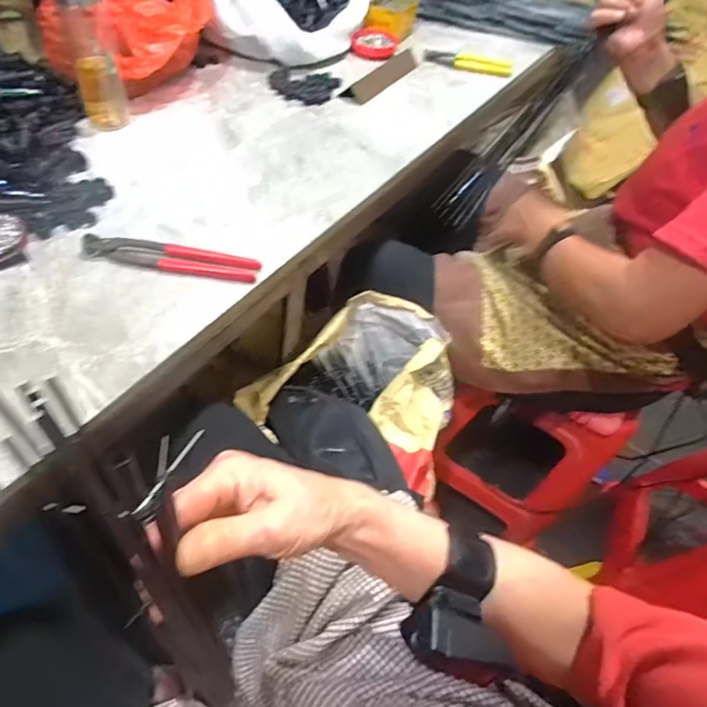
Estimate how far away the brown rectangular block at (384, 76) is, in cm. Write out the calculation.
Edge pixels: (343, 98), (414, 50)
True size across the view ≈ 15.3 cm
Apparent size = √((414 - 343)² + (98 - 50)²) = 86 px
Focal length ≈ 470 px
Distance from the camera = focal length × true size / apparent size = 470 × 15.3 / 86 = 83.6 cm
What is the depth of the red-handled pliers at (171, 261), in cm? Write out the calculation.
Edge pixels: (81, 246), (259, 271)
True size across the view ≈ 20.5 cm
Apparent size = √((259 - 81)² + (271 - 246)²) = 180 px
Distance from the camera = focal length × true size / apparent size = 470 × 20.5 / 180 = 53.5 cm
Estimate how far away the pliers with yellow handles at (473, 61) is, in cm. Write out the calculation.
Edge pixels: (423, 55), (512, 69)
True size across the view ≈ 17.4 cm
Apparent size = √((512 - 423)² + (69 - 55)²) = 90 px
Distance from the camera = focal length × true size / apparent size = 470 × 17.4 / 90 = 90.9 cm
